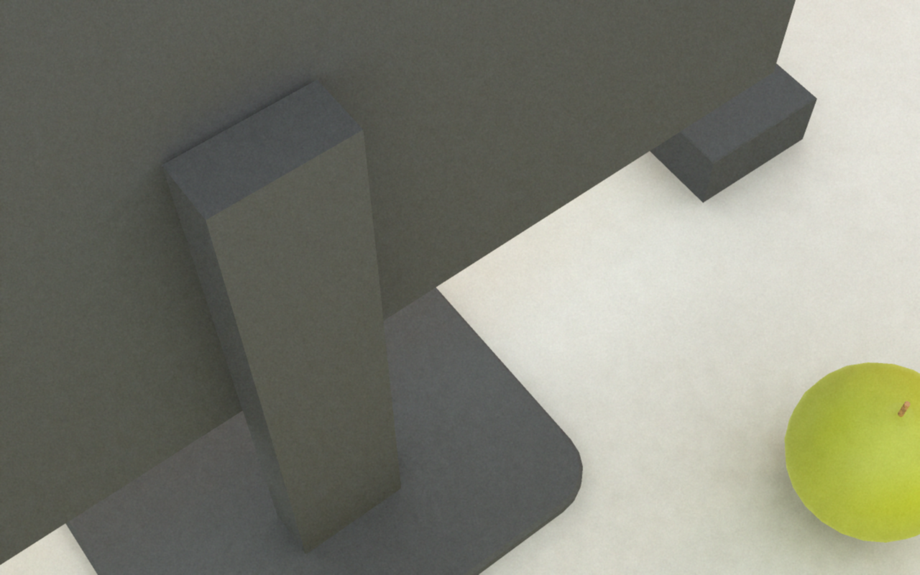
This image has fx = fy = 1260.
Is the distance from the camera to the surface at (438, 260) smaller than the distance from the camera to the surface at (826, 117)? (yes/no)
yes
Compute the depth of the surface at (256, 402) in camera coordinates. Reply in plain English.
Around 464 millimetres.
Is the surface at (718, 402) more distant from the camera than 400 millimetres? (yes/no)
yes
